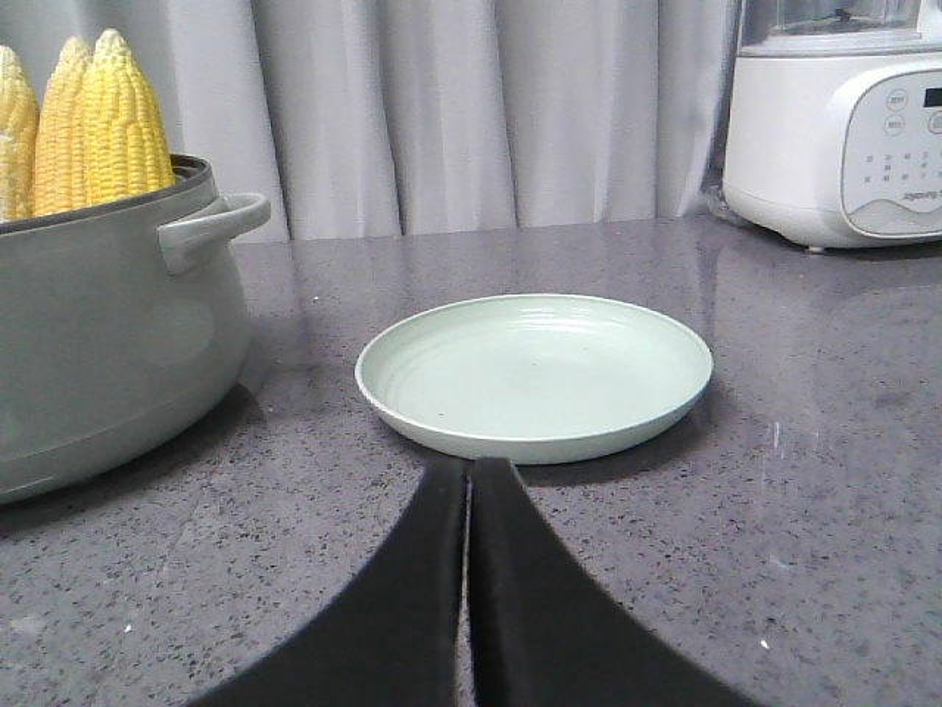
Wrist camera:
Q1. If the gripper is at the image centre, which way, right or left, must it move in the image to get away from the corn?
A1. Right

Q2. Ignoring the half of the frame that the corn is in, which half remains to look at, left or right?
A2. Right

